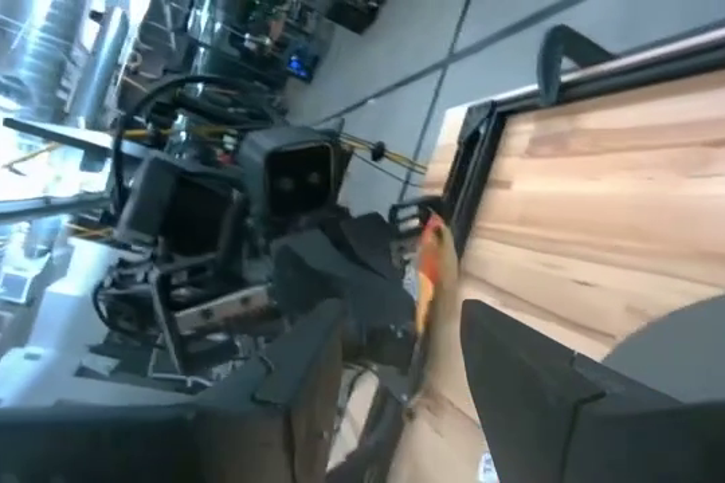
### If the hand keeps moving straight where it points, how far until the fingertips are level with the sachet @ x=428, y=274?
Close to 5 cm.

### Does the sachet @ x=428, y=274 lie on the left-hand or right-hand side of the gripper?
My answer: right.

